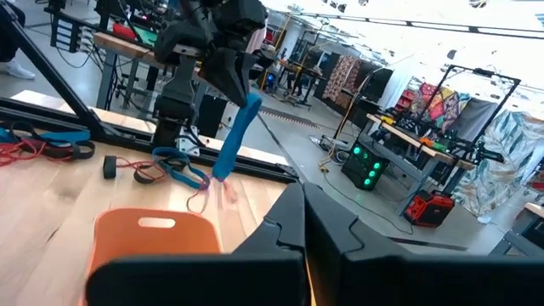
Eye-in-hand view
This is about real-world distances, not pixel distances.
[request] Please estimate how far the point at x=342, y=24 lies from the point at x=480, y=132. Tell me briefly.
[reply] Roughly 321 centimeters in a straight line.
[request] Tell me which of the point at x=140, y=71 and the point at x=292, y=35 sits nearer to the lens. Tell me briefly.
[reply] The point at x=140, y=71, I think.
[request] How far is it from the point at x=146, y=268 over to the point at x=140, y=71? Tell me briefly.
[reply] Best guess: 388 centimeters.
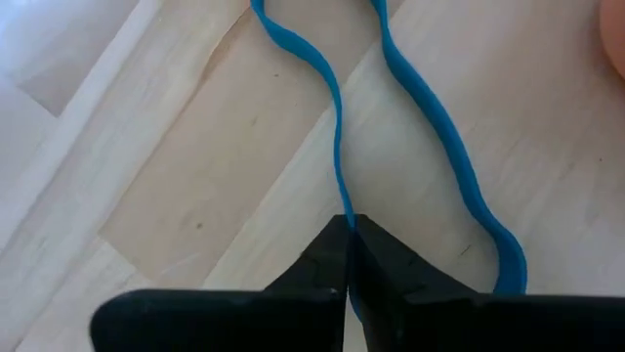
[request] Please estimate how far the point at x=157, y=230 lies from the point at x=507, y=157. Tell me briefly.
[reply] Roughly 13 centimeters in a straight line.
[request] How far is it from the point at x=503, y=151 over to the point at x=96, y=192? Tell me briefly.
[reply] Best guess: 15 centimeters.
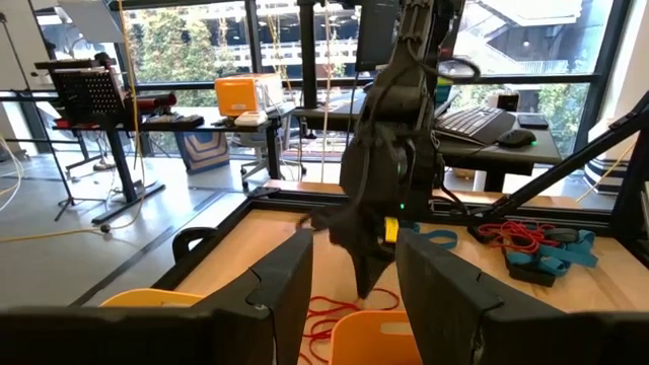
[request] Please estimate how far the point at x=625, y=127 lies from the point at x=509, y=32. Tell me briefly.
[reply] Roughly 302 centimeters in a straight line.
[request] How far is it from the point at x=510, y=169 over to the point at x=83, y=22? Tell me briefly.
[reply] Best guess: 333 centimeters.
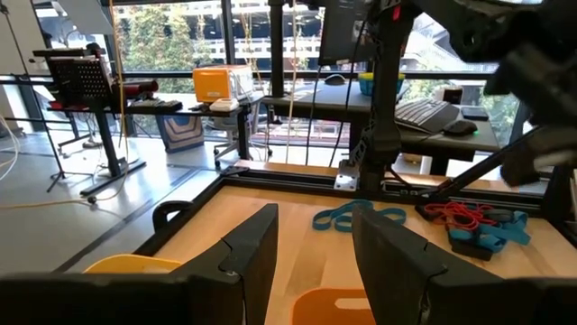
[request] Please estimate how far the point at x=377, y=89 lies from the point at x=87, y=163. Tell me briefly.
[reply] Roughly 349 centimeters in a straight line.
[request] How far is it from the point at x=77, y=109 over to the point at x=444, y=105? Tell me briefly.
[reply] Best guess: 242 centimeters.
